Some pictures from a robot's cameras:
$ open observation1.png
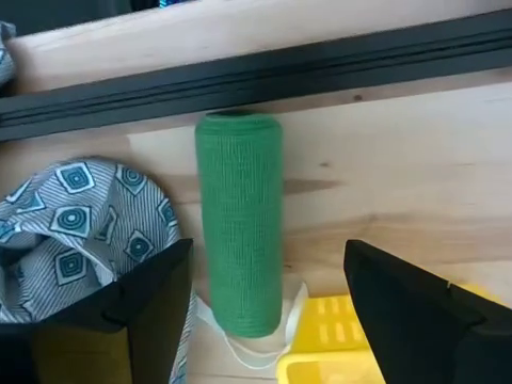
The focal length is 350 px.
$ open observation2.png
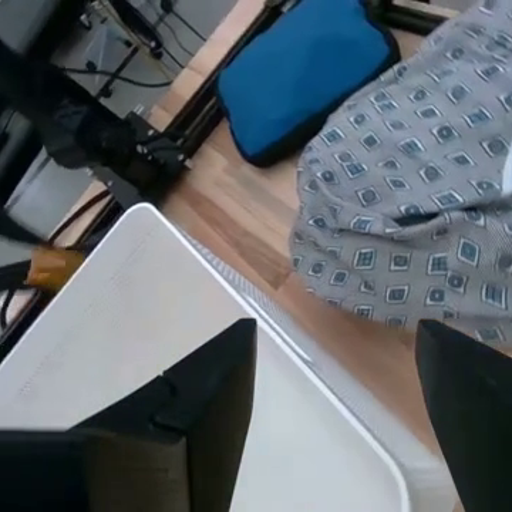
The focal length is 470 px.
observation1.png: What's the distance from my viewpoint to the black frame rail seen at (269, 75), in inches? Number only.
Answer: 6
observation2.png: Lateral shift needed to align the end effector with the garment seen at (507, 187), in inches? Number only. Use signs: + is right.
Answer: +6
